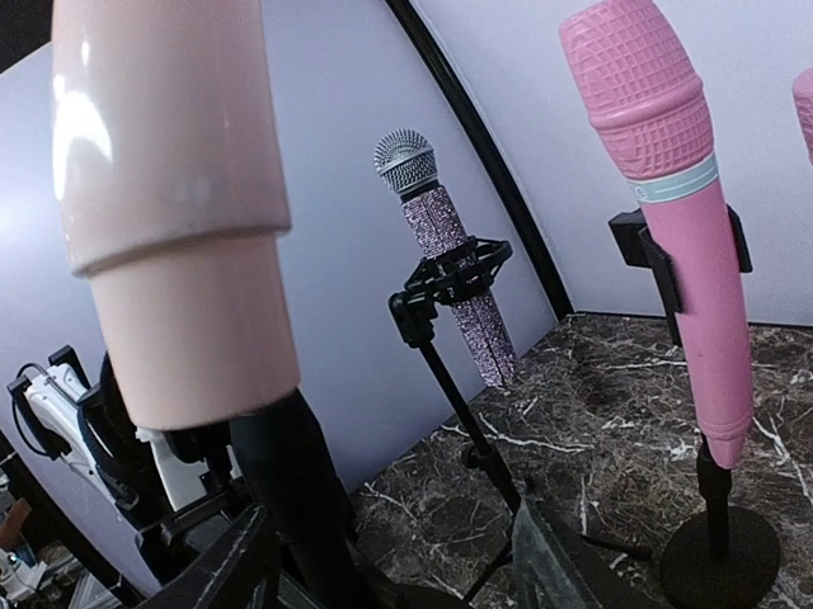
**Question:** Wiping the photo from its right edge toward its left edge, which gets reached sooner, the glittery microphone at (404,155) or the pink microphone at (639,83)?
**Answer:** the pink microphone

**Question:** Cutting a strip off one side of this photo to lose the pink microphone at (639,83) but keep the glittery microphone at (404,155), which side should I cut, left or right?
**Answer:** right

**Question:** If depth is the z coordinate along the optical axis, pointing away from the lens, is the depth of the pink microphone at (639,83) higher than that of the glittery microphone at (404,155)?
**Answer:** no

